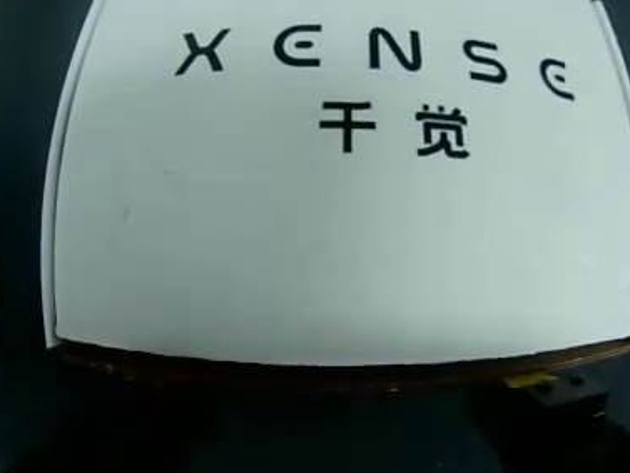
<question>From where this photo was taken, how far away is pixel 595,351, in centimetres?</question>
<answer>8.1 centimetres.</answer>
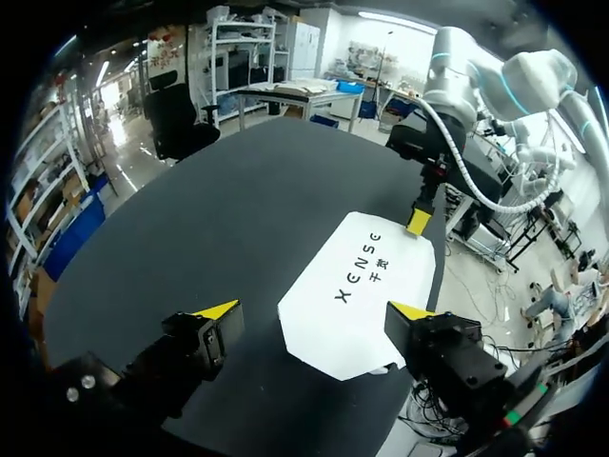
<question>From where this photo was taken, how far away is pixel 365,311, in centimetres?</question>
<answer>20.6 centimetres.</answer>
